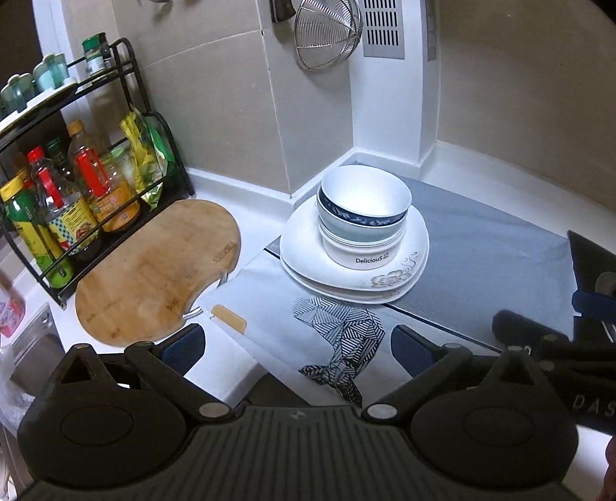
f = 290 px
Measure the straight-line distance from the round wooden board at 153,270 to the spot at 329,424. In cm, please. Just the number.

47.3

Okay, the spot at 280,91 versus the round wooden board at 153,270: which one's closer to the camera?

spot at 280,91

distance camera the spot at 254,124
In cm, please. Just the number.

40.9

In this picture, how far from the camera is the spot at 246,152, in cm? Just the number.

46.7

